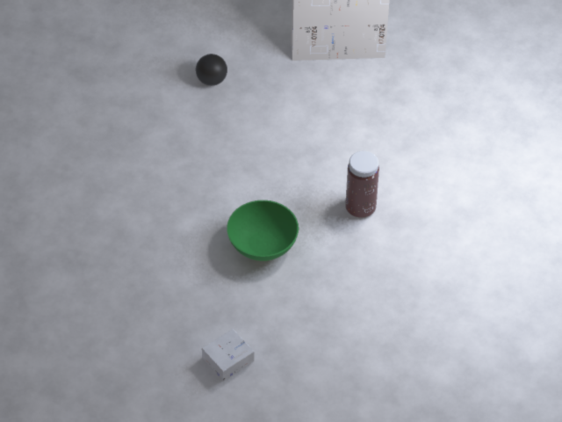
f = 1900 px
What's the camera depth reading for the ball at pixel (211, 69) (metres)? Leave out the unit.
3.91

Camera distance of the point at (361, 170) (metres)? Leave out the unit.
3.63

Looking at this photo, what's the depth of the point at (40, 403) (metres)? Leave out the unit.
3.46

So how far away from us is the bowl at pixel (262, 229) in this picture (metres)? Leave out the unit.
3.72

